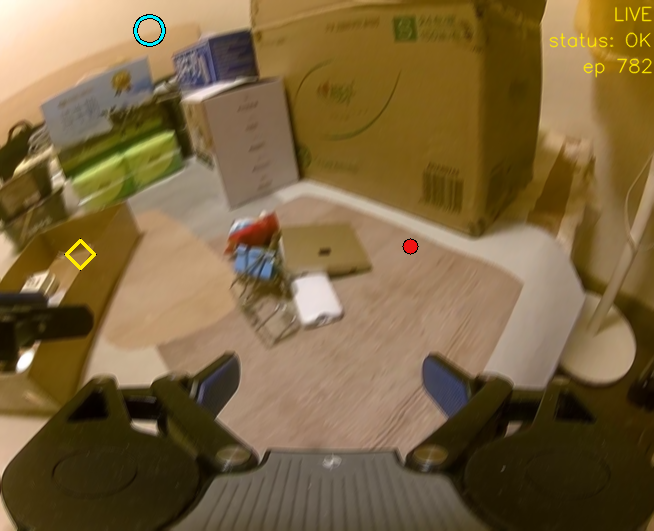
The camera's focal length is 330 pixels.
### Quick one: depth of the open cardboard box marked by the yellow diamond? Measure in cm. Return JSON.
{"value_cm": 47.6}

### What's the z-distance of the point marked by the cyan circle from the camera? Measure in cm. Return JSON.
{"value_cm": 136.3}

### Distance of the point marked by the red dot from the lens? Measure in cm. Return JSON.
{"value_cm": 37.9}

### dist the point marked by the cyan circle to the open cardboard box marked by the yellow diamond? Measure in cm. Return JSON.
{"value_cm": 170.0}

